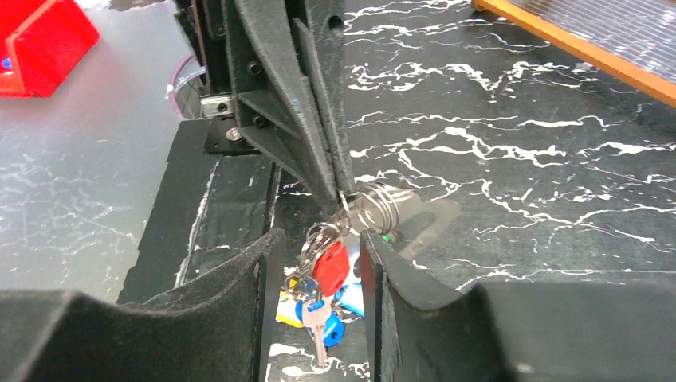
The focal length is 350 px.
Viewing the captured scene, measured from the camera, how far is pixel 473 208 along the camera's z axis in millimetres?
315

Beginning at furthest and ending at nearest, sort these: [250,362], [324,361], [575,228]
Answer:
[575,228] > [324,361] > [250,362]

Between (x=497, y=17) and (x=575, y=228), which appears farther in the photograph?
(x=497, y=17)

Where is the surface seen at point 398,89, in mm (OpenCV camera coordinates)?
(71, -125, 412)

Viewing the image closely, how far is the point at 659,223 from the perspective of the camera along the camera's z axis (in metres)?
0.290

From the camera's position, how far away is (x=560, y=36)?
0.397 meters

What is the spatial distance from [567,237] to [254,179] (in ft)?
0.971

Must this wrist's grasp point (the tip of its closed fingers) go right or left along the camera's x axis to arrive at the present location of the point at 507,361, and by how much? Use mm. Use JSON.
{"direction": "right", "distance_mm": 23}

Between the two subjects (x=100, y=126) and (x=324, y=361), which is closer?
(x=324, y=361)

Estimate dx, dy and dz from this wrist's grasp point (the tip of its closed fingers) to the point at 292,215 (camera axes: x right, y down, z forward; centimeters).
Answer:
(-3.7, 0.2, 18.2)

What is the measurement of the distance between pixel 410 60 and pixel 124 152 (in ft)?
1.194

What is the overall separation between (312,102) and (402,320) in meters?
0.109

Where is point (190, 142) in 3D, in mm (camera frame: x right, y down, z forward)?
(-171, -61, 398)

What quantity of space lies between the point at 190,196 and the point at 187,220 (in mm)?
29

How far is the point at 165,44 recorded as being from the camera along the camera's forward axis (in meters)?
0.517

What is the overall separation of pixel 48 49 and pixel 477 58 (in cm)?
56.9

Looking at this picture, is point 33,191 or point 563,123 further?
point 33,191

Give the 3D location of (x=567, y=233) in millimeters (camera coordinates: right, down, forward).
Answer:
(196, 33, 293)

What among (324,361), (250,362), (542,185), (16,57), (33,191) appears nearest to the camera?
(250,362)

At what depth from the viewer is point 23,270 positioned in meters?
0.329

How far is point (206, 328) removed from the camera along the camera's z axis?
0.197 ft

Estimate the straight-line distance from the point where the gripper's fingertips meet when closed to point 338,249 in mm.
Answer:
14

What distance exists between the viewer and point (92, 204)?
0.363m

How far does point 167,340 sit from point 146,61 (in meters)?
0.562

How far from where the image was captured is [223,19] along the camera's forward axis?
5.91 inches

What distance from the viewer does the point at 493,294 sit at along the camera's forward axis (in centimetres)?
3.4

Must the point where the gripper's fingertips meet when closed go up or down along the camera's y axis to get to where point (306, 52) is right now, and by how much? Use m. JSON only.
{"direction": "up", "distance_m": 0.080}
